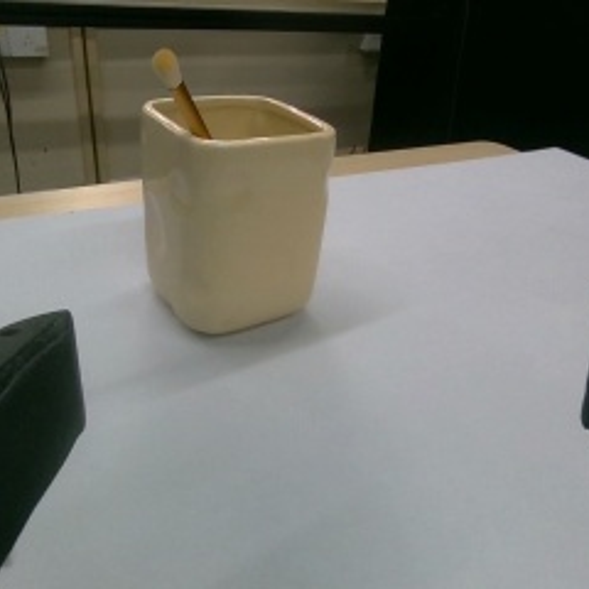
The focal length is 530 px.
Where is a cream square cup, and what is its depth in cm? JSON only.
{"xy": [234, 185], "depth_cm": 24.3}
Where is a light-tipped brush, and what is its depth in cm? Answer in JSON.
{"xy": [165, 62], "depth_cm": 21.6}
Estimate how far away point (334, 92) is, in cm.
184.0
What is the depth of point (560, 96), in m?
1.239
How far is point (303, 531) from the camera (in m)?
0.202
